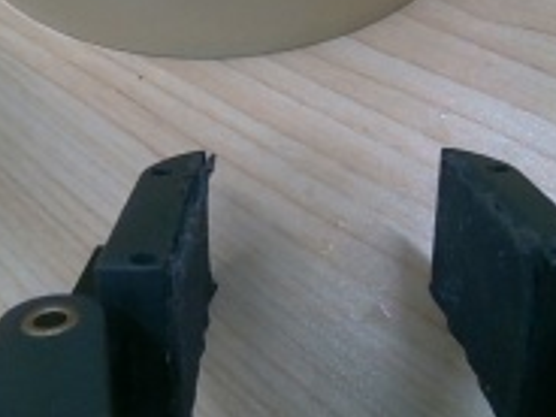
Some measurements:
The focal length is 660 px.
which farther the surface at (10, 22) vs the surface at (536, 258)	the surface at (10, 22)
the surface at (34, 306) depth estimate	6.6 centimetres
distance from camera to the surface at (146, 261)	6.8 centimetres
nearer item, the surface at (279, 339) vs the surface at (327, 67)	the surface at (279, 339)
the surface at (294, 155) range from camera	12.4 centimetres
